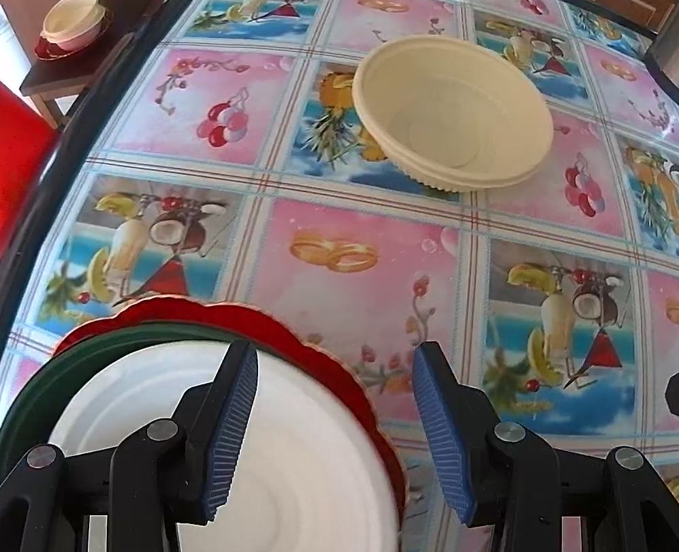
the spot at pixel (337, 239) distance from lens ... 261 mm.
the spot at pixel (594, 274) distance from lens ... 261 mm.
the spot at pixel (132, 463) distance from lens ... 66 mm.
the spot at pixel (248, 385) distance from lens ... 108 mm.
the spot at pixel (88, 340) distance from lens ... 158 mm.
